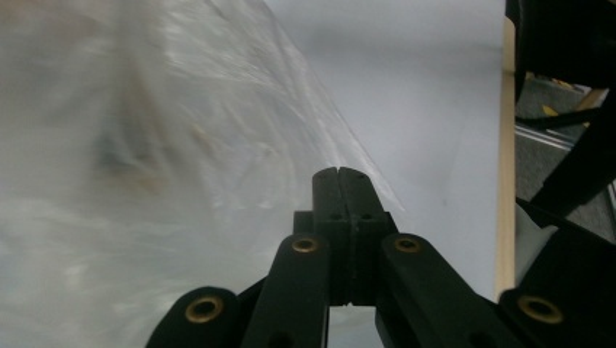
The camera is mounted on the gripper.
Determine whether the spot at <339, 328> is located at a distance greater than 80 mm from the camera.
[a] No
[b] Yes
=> b
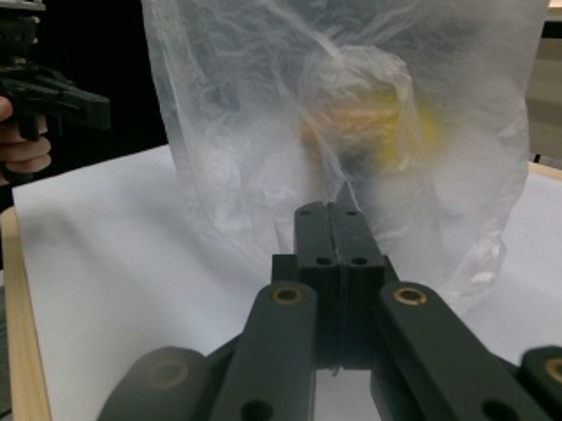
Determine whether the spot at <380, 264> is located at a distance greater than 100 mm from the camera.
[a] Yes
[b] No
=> b
